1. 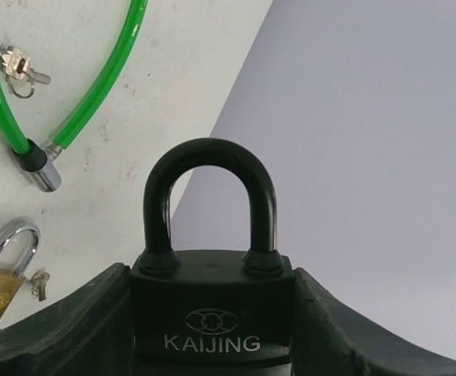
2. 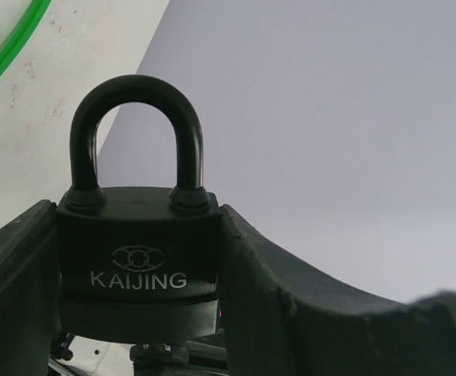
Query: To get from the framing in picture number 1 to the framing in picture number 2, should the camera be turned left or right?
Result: right
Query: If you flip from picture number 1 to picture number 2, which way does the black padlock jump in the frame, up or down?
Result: up
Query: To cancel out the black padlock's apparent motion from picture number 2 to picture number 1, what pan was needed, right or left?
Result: right
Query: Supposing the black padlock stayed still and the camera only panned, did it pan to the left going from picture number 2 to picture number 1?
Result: yes
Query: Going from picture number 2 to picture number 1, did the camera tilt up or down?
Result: up
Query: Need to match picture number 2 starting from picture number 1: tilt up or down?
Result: down
